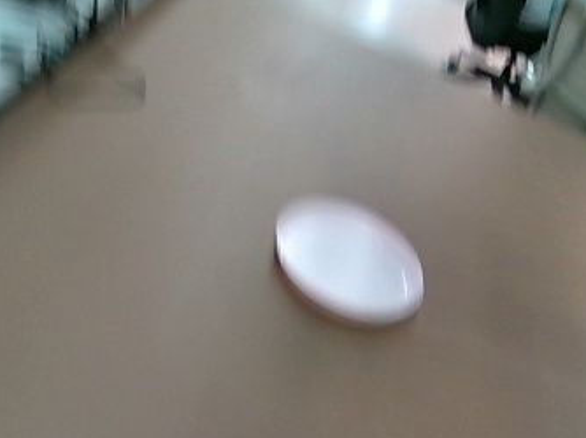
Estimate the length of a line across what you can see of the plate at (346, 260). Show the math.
Physical size ≈ 20.9 cm
Edges: (281, 214), (416, 308)
Apparent size = √((416 - 281)² + (308 - 214)²) = 165 px
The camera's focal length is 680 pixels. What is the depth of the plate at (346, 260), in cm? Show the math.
Distance = focal length · physical size / apparent size = 680 · 20.9 / 165 = 86.1 cm
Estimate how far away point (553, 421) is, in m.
0.769
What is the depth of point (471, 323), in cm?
85.0
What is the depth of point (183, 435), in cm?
60.0
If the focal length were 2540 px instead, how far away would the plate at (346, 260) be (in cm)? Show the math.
Distance = focal length · physical size / apparent size = 2540 · 20.9 / 165 = 321.7 cm
